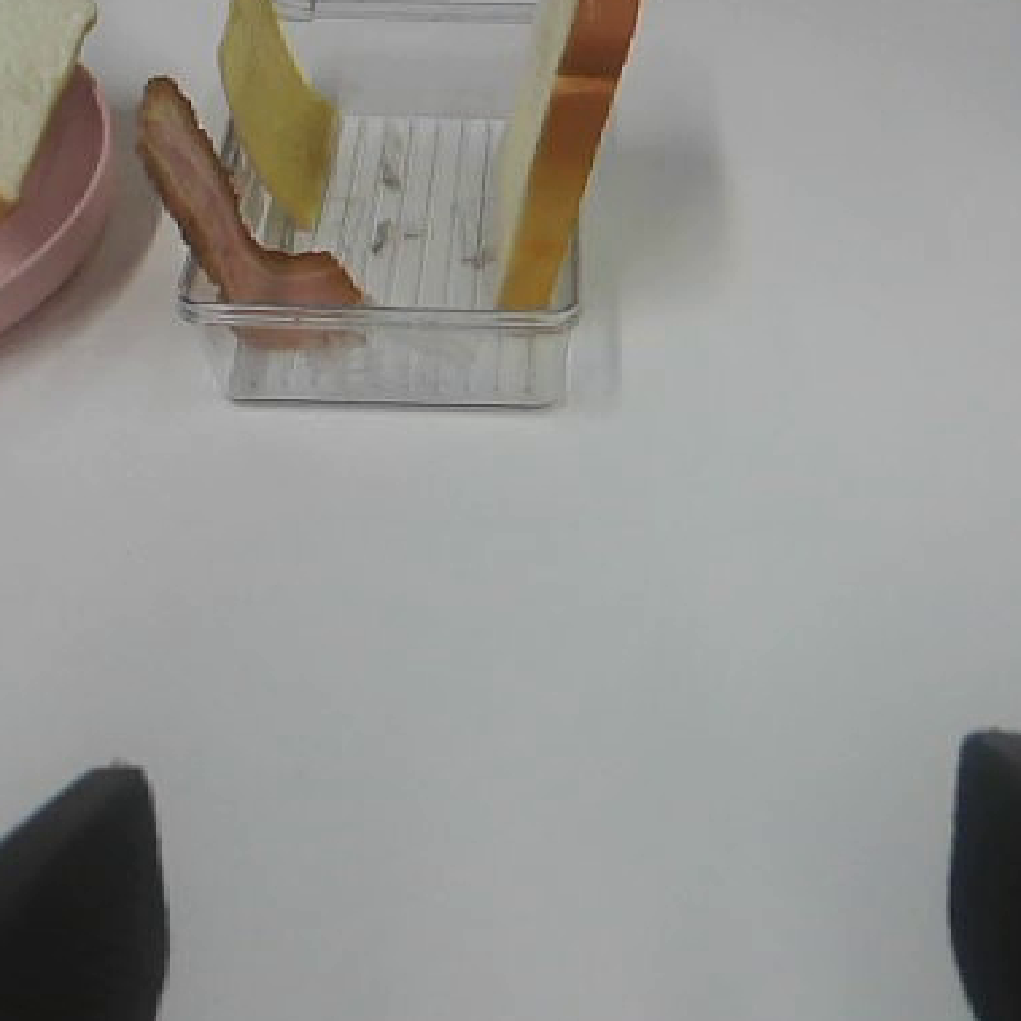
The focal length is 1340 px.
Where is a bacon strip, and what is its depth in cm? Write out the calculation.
Position in the image: (251, 273)
Edges: (137, 121), (304, 305)
Size in the image = √((304 − 137)² + (305 − 121)²) = 248 px
Real size ≈ 7.8 cm
Distance = focal length × real size ÷ size in the image = 1340 × 7.8 ÷ 248 = 42.1 cm
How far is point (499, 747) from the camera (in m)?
0.39
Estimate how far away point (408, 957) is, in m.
0.35
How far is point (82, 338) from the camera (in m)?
0.50
